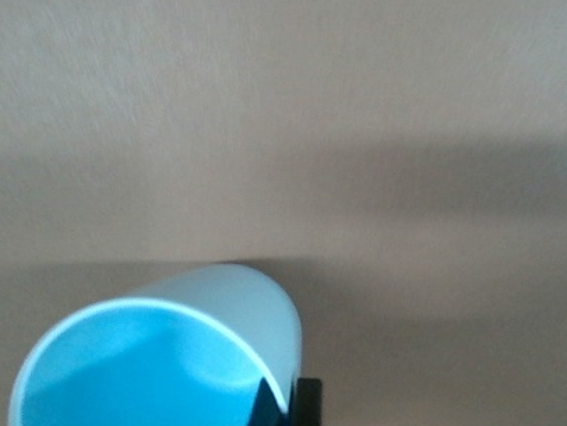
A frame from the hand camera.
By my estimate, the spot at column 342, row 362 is 8.9 inches from the camera.
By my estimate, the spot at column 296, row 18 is 8.0 inches from the camera.
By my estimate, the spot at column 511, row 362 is 8.7 inches from the camera.
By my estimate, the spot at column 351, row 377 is 8.9 inches from the camera.
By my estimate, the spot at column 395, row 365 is 8.8 inches from the camera.
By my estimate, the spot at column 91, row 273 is 8.8 inches from the camera.
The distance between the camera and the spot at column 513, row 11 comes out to 7.8 inches.
